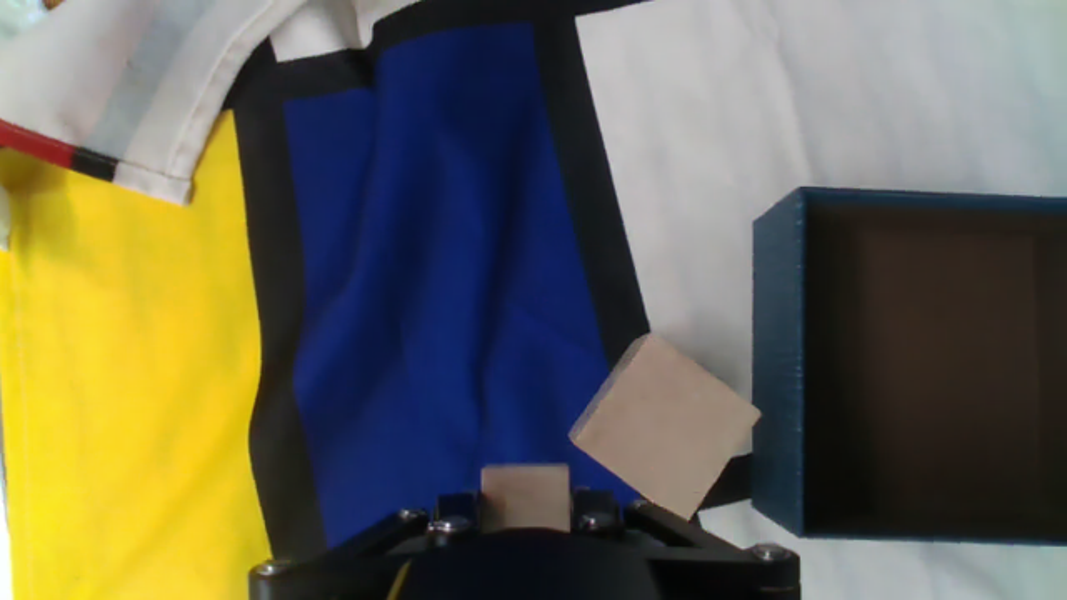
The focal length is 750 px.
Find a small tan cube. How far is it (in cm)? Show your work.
Pixel: (664, 424)
Edges: (606, 383), (722, 467)
Apparent span = √((722 - 606)² + (467 - 383)²) = 143 px
Real span ≈ 6.1 cm
Distance from the camera = focal length × real span / apparent span = 750 × 6.1 / 143 = 32.0 cm
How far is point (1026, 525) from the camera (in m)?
0.361
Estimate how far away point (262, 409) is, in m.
0.382
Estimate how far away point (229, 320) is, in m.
0.390
